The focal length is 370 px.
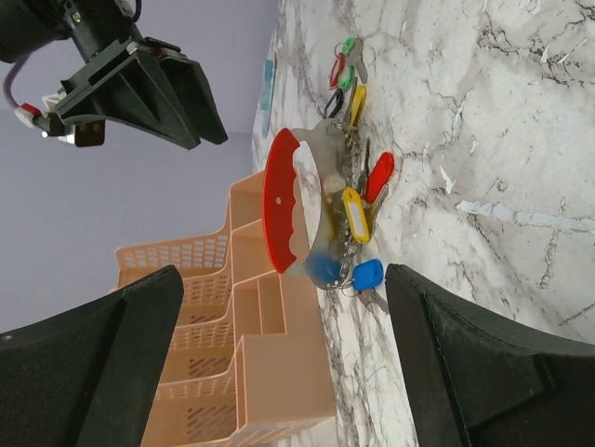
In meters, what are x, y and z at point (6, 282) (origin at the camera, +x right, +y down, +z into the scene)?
(-0.514, 0.094, 0.630)

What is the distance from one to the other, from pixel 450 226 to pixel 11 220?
0.804m

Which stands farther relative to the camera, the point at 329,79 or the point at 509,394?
the point at 329,79

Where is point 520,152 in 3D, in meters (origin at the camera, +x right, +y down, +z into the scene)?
(0.100, -0.035, 0.165)

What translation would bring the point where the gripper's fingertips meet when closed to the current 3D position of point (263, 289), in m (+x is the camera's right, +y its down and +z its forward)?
(-0.037, 0.054, 0.286)

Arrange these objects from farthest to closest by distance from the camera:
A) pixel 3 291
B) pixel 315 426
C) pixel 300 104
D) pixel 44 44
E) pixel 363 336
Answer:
pixel 3 291
pixel 300 104
pixel 315 426
pixel 44 44
pixel 363 336

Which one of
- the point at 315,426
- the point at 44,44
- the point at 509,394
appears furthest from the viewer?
the point at 315,426

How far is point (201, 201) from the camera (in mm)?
842

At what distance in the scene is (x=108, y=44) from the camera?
11.56 inches

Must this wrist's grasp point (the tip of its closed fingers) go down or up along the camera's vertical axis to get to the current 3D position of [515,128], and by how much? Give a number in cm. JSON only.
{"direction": "up", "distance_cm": 6.5}

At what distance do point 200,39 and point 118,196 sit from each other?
38.0 cm

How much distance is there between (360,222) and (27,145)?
0.835 m

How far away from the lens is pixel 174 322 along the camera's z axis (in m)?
0.138

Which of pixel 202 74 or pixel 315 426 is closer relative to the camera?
pixel 202 74

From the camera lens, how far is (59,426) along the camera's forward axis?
7.3cm

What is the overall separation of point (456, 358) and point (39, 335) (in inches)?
3.66

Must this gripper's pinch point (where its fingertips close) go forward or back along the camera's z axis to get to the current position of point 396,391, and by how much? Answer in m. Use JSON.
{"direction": "forward", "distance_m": 0.097}

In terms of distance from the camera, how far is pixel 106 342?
90 millimetres

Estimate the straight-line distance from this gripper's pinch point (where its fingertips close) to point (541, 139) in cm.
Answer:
12.5

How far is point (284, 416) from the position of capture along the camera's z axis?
13.37 inches

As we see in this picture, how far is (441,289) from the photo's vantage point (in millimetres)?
113

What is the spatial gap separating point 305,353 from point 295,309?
0.158 ft

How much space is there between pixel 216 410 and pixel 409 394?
1.864 ft

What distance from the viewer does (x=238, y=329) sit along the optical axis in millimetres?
434

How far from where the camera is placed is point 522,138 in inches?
6.46

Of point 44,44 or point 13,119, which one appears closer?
point 44,44

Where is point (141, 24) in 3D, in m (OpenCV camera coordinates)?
(-0.325, -0.415, 0.736)
